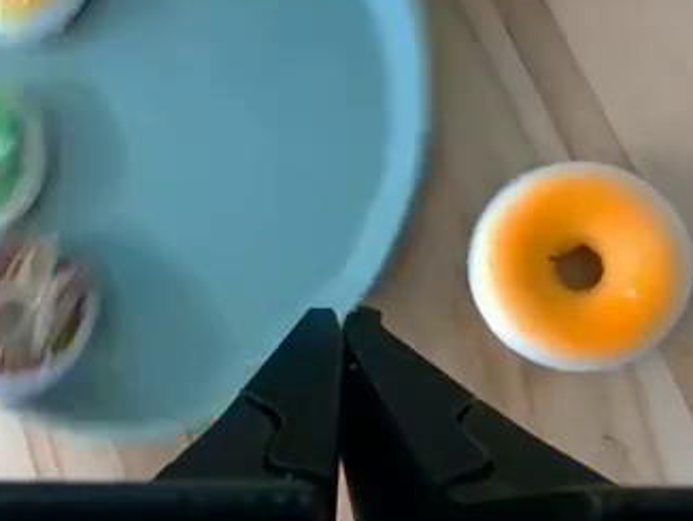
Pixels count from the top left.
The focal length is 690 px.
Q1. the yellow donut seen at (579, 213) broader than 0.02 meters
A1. Yes

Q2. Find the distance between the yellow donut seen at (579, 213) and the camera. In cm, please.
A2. 15.9 centimeters

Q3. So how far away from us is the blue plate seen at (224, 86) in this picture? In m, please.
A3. 0.209 meters

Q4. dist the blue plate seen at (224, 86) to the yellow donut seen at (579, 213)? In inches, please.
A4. 4.2 inches

